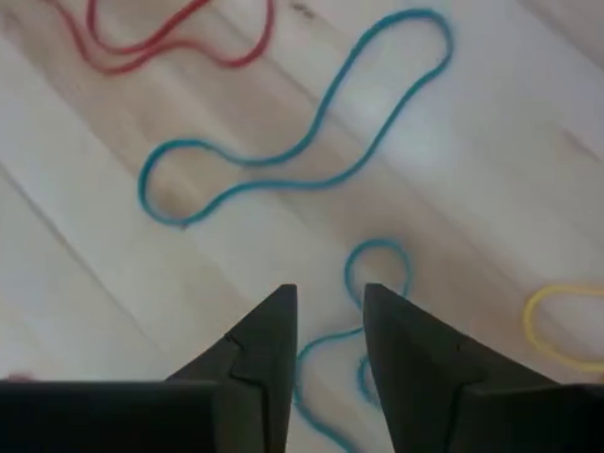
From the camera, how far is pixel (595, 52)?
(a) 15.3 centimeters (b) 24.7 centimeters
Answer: a
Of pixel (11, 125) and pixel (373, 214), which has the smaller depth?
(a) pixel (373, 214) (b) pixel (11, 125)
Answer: a
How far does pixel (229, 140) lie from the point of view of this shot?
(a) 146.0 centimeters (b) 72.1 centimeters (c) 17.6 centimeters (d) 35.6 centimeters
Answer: c
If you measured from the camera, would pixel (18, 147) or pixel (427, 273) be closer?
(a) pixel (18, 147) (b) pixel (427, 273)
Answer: b
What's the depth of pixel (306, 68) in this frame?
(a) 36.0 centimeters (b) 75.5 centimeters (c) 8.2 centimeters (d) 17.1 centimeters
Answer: d
